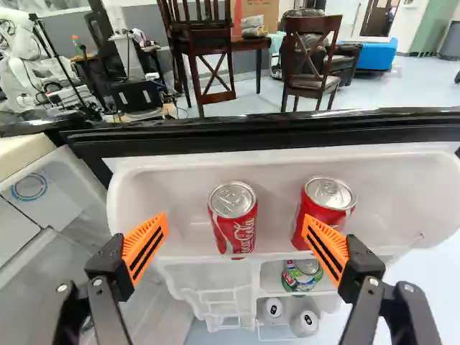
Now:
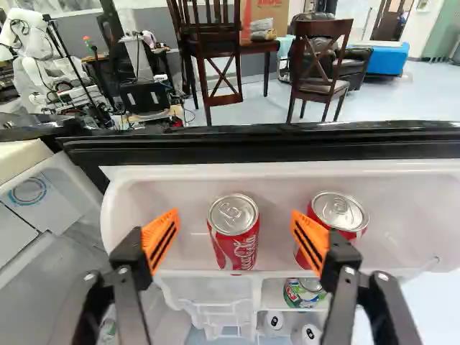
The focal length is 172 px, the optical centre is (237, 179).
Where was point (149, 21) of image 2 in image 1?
[139, 19]
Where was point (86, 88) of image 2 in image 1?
[76, 88]
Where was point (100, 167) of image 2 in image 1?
[103, 159]
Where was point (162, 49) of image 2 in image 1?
[153, 47]
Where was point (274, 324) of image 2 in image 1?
[273, 312]
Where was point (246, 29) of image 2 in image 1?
[237, 26]
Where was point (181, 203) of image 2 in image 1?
[182, 193]
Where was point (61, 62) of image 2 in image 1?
[49, 62]
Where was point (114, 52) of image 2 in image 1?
[104, 51]
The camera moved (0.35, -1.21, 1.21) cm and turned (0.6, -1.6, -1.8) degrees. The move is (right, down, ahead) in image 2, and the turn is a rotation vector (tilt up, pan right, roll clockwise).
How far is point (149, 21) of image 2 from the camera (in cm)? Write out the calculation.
In image 1: (139, 19)
Lens distortion: small
Corrected for the turn = (139, 19) rotated by (-0.6, 1.6, 1.8) degrees = (151, 22)
Parallax in x = 151 - 149 = 2 px, too small to triangulate
Depth by eye ~ 235.4 cm
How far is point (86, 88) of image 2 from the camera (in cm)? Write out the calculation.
In image 1: (76, 88)
Lens distortion: too large to triangulate
Depth by eye ~ 169.4 cm
